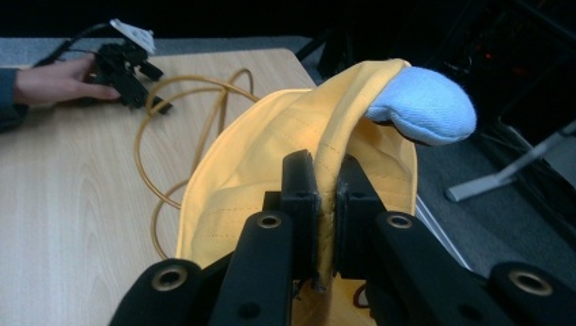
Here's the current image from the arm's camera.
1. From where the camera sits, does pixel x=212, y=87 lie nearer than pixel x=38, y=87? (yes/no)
no
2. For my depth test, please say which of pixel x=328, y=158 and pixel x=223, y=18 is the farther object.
pixel x=223, y=18
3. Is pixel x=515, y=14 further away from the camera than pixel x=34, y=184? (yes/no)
yes
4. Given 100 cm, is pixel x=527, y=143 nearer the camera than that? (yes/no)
no
